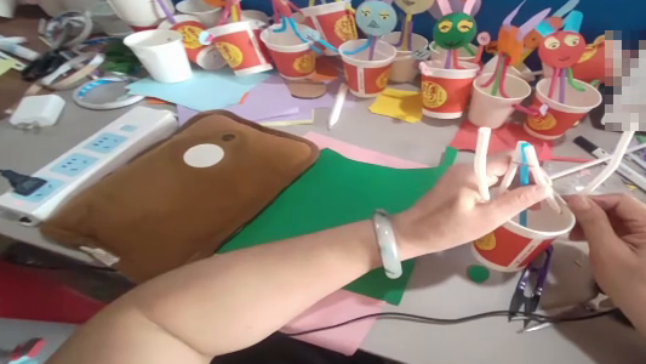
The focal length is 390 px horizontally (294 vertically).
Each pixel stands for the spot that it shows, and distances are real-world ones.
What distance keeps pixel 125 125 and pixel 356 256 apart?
0.366 meters

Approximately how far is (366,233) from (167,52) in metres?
0.441

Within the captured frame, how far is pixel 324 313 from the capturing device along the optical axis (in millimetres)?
346

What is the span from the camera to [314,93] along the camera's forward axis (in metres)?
0.548

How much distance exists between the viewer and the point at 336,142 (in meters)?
0.478

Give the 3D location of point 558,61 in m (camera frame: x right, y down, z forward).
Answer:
(0.271, -0.184, 0.391)

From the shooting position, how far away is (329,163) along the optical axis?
449 millimetres

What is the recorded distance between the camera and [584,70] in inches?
15.85

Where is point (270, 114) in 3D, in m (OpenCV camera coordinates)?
(-0.066, -0.119, 0.521)

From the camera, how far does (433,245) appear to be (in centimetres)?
27.7

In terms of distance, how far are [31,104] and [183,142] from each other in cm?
23.9

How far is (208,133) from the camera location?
457 millimetres

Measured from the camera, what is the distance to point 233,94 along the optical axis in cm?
56.1

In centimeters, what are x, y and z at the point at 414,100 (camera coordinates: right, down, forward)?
(13.1, -15.4, 52.6)

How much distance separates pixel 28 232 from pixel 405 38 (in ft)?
1.661

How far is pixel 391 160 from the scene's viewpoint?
0.450 metres

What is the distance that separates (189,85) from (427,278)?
1.533 feet
